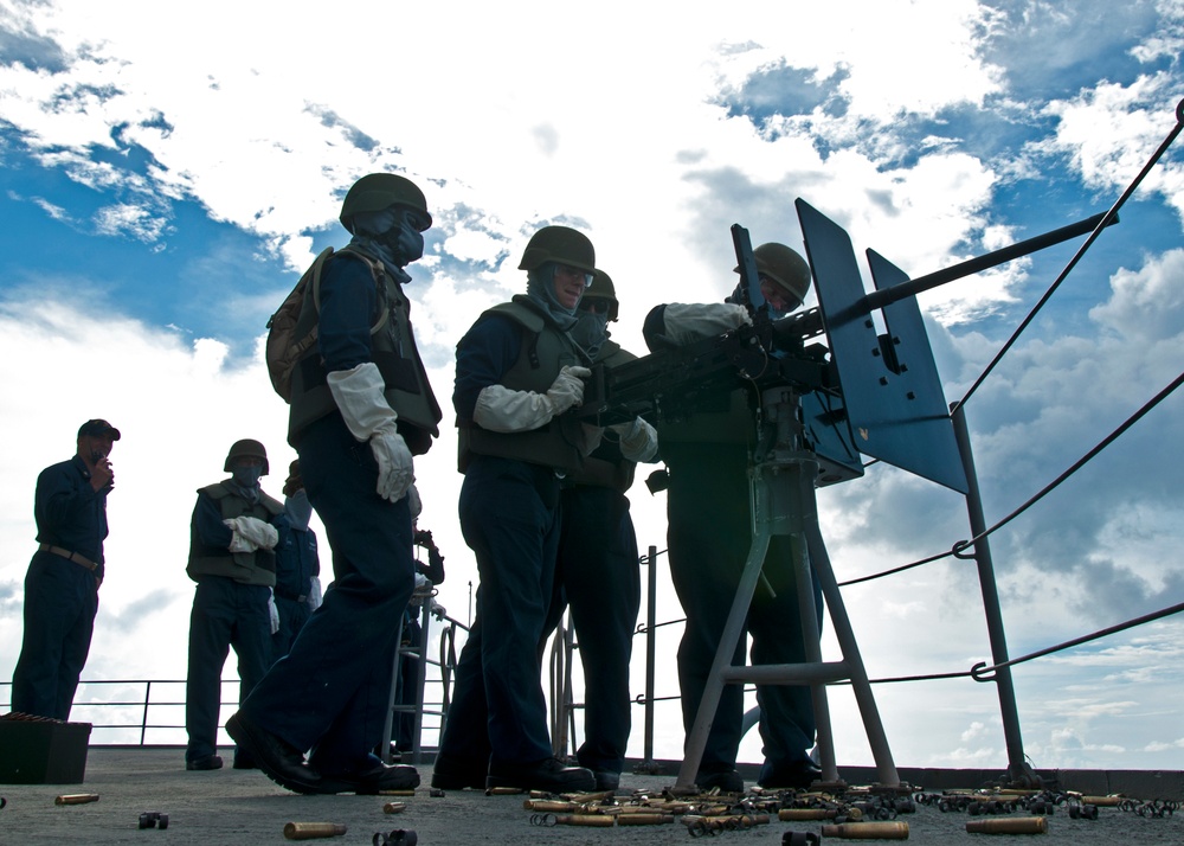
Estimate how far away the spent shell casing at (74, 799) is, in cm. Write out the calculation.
Endpoints: (54, 801), (99, 797)
True size ≈ 11.8 cm
Apparent size = sqrt((99 - 54)^2 + (801 - 797)^2) = 45 px
Focal length ≈ 1050 px
Depth = focal length * true size / apparent size = 1050 * 11.8 / 45 = 275.3 cm
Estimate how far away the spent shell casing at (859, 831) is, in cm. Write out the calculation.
Endpoints: (821, 830), (909, 830)
True size ≈ 15.4 cm
Apparent size = 909 - 821 = 88 px
Depth = focal length * true size / apparent size = 1050 * 15.4 / 88 = 183.8 cm
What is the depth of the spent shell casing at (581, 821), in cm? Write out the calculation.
Endpoints: (555, 819), (614, 821)
True size ≈ 12.0 cm
Apparent size = sqrt((614 - 555)^2 + (821 - 819)^2) = 59 px
Depth = focal length * true size / apparent size = 1050 * 12.0 / 59 = 213.6 cm
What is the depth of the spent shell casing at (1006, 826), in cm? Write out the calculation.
Endpoints: (965, 827), (1047, 824)
True size ≈ 15.3 cm
Apparent size = sqrt((1047 - 965)^2 + (827 - 824)^2) = 82 px
Depth = focal length * true size / apparent size = 1050 * 15.3 / 82 = 195.9 cm
